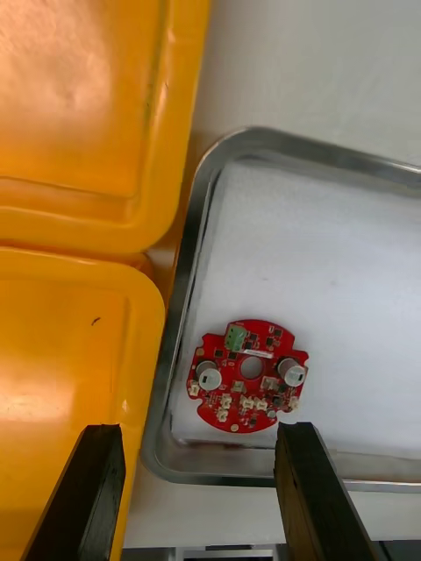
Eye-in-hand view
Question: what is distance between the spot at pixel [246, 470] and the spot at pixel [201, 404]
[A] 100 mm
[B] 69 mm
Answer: B

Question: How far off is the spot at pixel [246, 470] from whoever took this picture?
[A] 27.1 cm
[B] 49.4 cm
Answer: A

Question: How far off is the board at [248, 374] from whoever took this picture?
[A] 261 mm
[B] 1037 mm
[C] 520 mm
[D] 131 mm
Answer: A

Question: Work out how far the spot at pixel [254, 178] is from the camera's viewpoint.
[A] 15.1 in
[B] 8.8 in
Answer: B

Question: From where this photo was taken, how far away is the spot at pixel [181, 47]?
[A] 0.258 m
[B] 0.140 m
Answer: B

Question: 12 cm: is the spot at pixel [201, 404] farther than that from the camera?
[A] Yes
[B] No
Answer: A

